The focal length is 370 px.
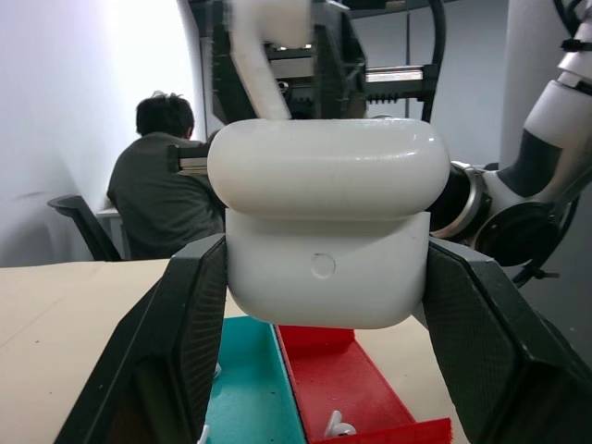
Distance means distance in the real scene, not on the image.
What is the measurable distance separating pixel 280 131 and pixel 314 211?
2.0 cm

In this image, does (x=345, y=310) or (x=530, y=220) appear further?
(x=530, y=220)

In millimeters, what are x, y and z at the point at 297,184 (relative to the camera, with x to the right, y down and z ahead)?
(1, -8, 78)

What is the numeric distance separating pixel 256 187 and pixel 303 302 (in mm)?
31

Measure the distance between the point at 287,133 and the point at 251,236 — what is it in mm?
27

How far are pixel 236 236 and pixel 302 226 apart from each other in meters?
0.017

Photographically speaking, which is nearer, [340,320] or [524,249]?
[340,320]

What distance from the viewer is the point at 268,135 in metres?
0.082

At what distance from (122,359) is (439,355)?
0.067 m

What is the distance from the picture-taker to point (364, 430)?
0.846 feet

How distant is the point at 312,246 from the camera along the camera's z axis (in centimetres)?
8.8

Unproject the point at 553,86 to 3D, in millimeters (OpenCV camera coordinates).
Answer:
(203, -107, 279)

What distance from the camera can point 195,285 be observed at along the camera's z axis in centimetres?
7.0

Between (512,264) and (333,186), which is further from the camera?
(512,264)

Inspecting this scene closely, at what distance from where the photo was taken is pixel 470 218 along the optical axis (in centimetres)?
29.5

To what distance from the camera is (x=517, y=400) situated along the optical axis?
60 millimetres

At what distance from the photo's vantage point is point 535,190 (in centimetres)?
29.1

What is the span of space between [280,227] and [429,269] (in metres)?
0.039

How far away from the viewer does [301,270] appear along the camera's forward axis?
0.089m

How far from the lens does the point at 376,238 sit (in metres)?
0.085

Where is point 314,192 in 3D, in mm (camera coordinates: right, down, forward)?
(4, -6, 79)
